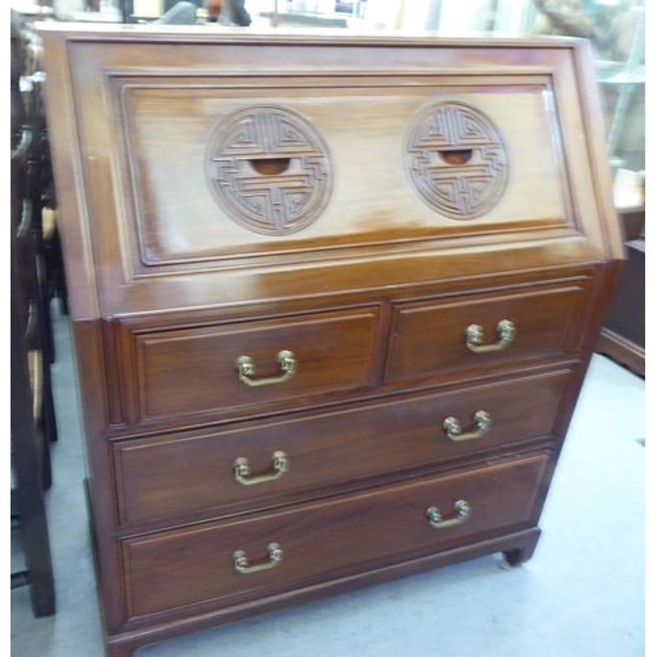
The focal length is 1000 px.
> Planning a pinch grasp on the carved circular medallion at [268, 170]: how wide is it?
0.6 ft
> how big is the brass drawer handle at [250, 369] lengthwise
0.3 ft
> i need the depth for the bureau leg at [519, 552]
6.2 ft
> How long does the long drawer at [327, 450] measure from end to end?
2.3 ft
